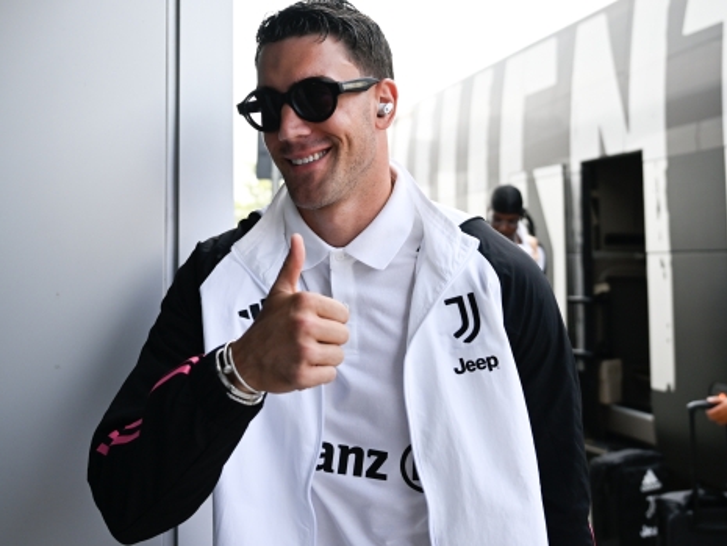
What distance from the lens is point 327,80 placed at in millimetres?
1441

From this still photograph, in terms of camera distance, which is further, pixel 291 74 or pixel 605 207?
pixel 605 207

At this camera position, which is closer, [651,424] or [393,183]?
[393,183]

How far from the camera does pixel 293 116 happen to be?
1.44 meters

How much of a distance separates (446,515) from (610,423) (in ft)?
14.9

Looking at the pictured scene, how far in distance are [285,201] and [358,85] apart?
0.31 metres

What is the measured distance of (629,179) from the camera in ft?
18.5

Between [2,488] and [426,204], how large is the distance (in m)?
1.09

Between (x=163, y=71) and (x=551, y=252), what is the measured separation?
4266 millimetres

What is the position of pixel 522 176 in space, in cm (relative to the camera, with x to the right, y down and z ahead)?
(120, -73, 554)

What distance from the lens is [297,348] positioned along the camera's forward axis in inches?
41.7

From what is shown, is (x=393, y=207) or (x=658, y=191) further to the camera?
(x=658, y=191)

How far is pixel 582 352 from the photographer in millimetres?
5469

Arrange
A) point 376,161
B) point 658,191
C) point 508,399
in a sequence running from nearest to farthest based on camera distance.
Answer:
1. point 508,399
2. point 376,161
3. point 658,191

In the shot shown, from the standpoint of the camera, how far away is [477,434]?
1365mm

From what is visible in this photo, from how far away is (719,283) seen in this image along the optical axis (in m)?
4.14

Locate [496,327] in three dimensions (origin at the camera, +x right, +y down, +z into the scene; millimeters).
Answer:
(249, 103, 1376)

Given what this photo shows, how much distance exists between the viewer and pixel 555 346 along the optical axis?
1.45 m

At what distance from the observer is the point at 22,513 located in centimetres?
151

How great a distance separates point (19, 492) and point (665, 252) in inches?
157

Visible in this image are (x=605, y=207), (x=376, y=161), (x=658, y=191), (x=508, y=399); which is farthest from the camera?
(x=605, y=207)

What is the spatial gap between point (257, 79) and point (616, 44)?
12.5 ft

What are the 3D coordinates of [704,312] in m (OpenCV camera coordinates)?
(1.95, 0.22, 4.25)
